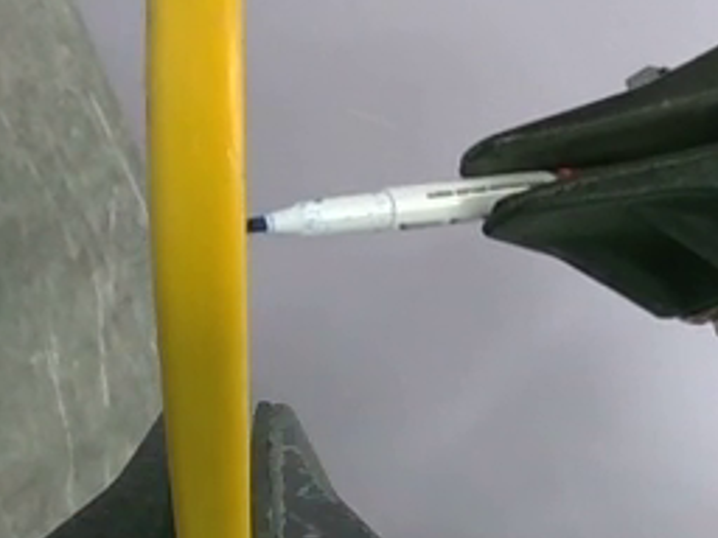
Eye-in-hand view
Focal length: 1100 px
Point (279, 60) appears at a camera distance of 0.738 m.
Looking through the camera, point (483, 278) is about 0.740 m away.
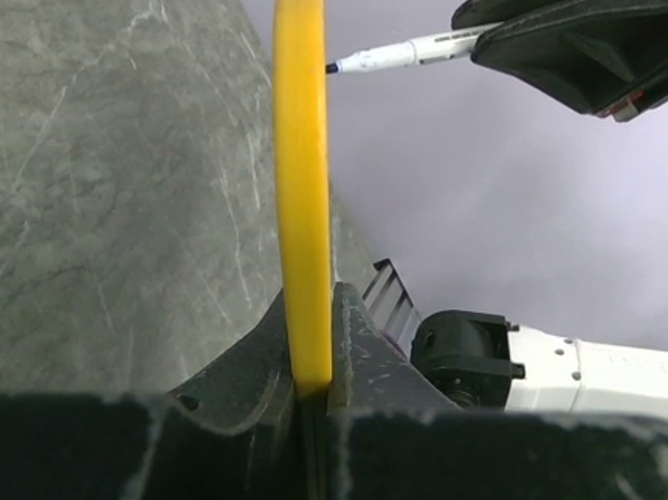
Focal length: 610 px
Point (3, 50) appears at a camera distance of 0.341 m.
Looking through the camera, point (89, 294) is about 0.331 m away.
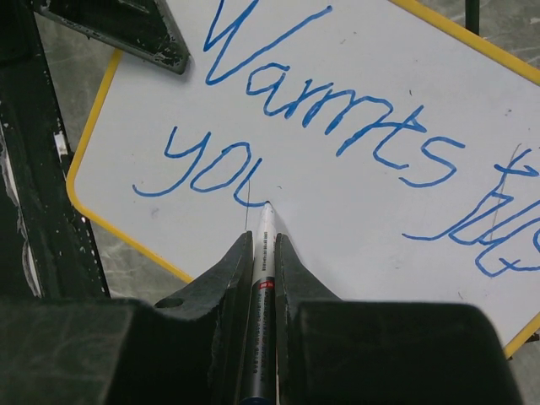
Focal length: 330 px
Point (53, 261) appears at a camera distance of 0.352 m.
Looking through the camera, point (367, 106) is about 0.172 m away.
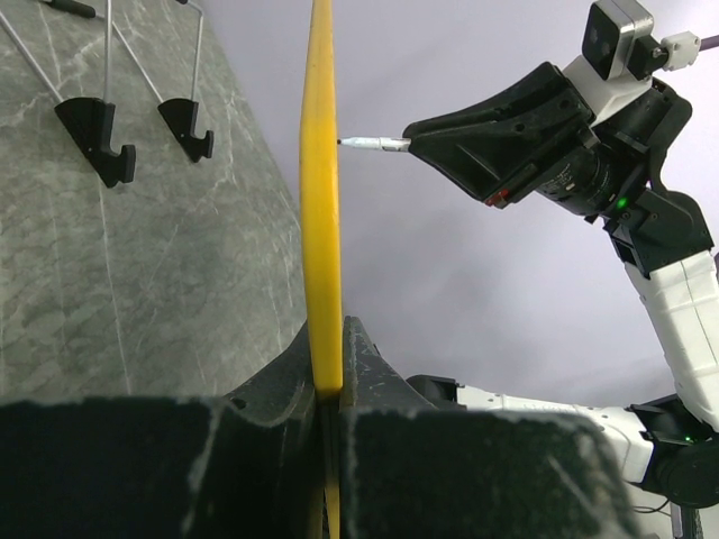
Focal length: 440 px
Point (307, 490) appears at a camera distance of 0.073 m.
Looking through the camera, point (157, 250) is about 0.385 m away.
